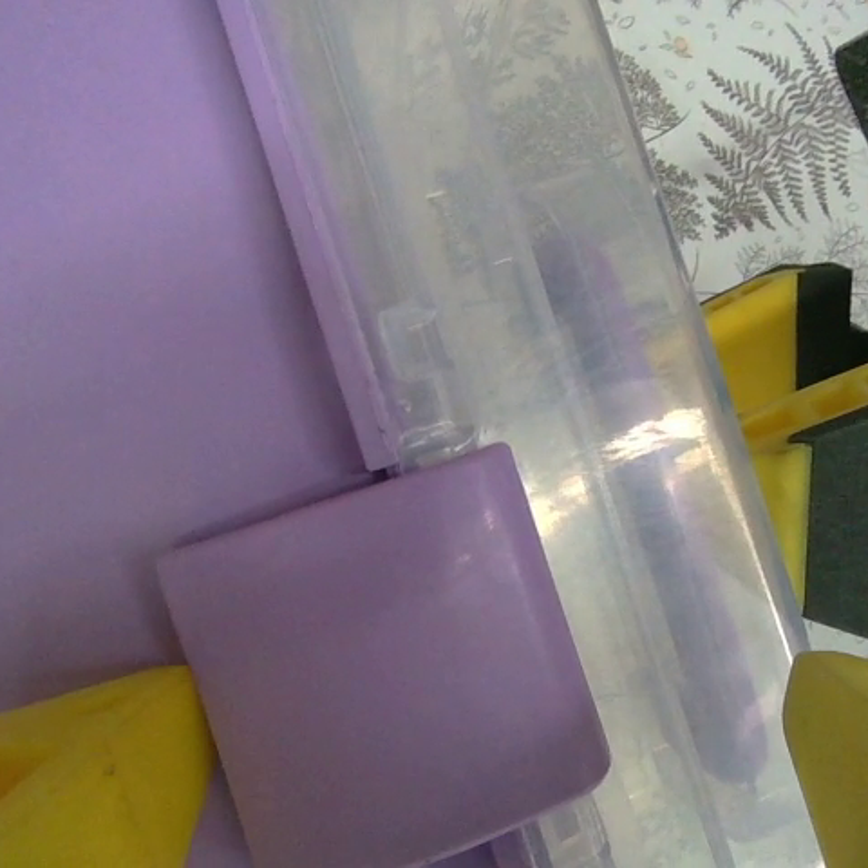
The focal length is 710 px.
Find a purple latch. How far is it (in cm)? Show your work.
Pixel: (382, 671)
Endpoints: (215, 735), (565, 618)
Size in the image = sqrt((565 - 215)^2 + (735 - 618)^2) = 369 px
Actual size ≈ 4.6 cm
Distance from the camera = focal length * actual size / size in the image = 710 * 4.6 / 369 = 8.9 cm
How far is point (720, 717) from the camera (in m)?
0.119
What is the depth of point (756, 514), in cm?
12.5
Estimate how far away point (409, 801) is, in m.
0.088
